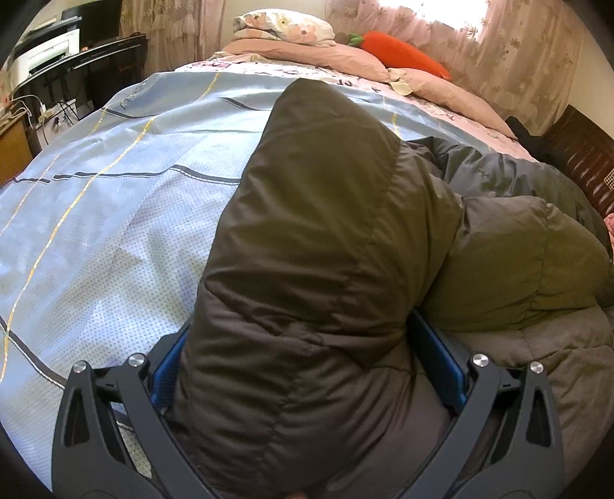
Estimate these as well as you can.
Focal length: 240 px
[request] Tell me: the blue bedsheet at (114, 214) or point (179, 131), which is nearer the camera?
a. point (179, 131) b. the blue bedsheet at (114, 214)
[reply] b
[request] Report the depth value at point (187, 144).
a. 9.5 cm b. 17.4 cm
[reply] b
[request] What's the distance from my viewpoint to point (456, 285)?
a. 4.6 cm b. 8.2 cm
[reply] b
